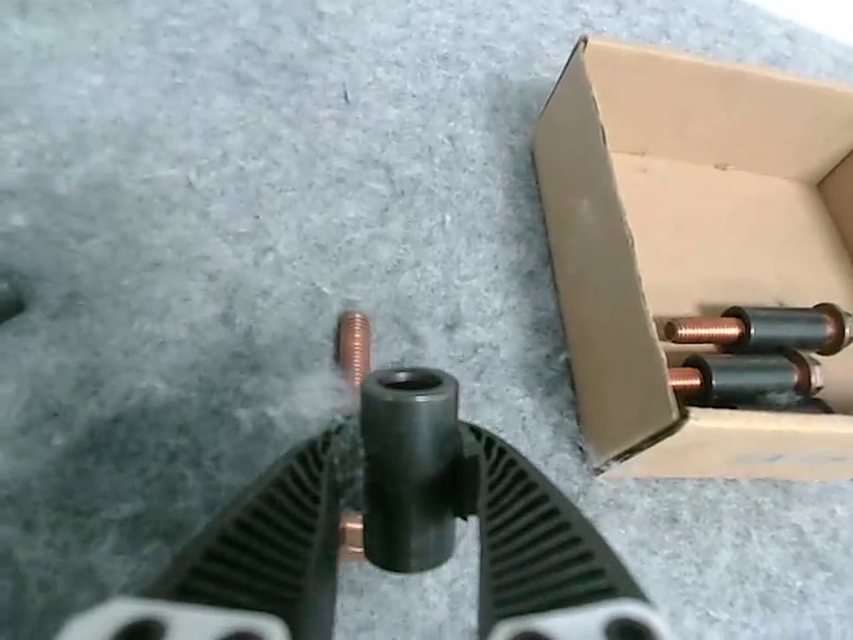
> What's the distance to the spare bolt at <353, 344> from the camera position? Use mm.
Approx. 183 mm.
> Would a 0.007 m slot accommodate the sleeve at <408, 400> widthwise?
No.
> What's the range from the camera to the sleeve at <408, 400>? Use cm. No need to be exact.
Approx. 11 cm.
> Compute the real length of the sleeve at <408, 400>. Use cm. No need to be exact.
Approx. 4 cm.
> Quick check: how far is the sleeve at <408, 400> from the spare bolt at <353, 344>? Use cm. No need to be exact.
Approx. 8 cm.
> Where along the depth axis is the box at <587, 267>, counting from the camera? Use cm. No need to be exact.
Approx. 20 cm.
